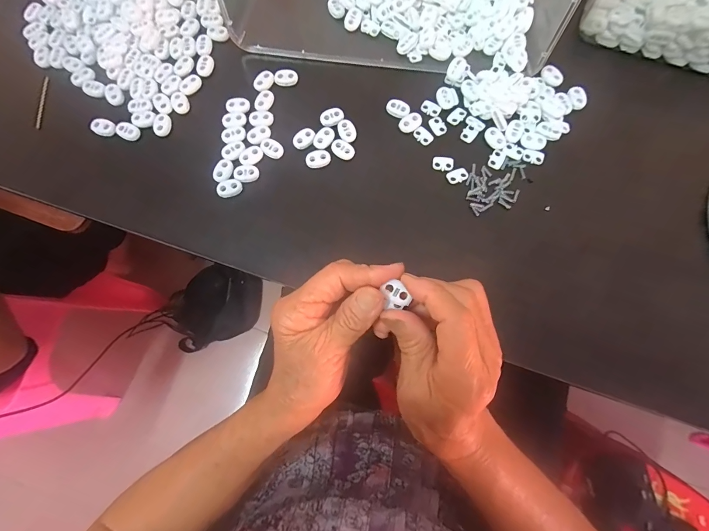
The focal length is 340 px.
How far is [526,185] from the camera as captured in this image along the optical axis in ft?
1.012

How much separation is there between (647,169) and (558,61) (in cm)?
13.4

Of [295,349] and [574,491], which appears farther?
[574,491]

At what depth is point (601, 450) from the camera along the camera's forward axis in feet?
1.722

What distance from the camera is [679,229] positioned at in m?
0.294

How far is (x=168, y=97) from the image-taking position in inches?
12.88

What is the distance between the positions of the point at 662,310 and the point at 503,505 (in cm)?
21.1

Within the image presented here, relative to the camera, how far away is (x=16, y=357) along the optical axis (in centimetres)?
53.8

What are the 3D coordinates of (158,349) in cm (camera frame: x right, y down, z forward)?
(-58.2, 25.0, 101.0)

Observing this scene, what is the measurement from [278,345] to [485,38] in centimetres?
34.0

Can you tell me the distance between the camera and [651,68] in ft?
1.105

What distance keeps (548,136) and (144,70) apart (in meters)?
0.391

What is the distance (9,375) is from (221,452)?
2.410 feet

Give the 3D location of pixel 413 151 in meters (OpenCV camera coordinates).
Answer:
(0.055, -0.107, 0.318)

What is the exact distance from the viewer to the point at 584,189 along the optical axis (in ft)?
1.013

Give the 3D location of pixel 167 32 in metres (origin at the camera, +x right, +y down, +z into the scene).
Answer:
(-0.188, -0.235, 0.342)

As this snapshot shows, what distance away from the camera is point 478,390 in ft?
0.612

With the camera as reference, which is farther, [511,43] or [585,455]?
[585,455]

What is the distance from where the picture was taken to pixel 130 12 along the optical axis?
1.097 ft

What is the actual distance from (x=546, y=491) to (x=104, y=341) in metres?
1.030

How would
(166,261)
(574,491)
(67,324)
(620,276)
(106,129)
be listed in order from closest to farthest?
(620,276) < (106,129) < (574,491) < (67,324) < (166,261)

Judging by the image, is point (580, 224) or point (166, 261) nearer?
point (580, 224)

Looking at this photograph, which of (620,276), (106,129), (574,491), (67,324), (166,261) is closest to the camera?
(620,276)
